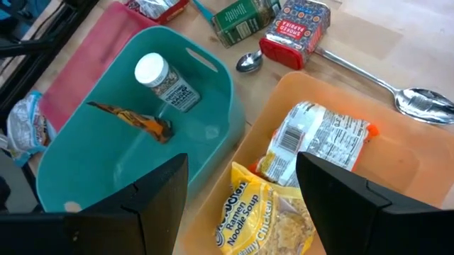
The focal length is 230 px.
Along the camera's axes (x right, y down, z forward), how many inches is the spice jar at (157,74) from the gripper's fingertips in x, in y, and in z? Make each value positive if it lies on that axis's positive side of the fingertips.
(-3.8, -3.3, 7.1)
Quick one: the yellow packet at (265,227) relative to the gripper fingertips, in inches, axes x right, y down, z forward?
(1.4, 3.7, 5.9)
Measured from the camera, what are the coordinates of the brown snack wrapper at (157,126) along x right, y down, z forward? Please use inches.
(-3.9, 0.0, 13.3)
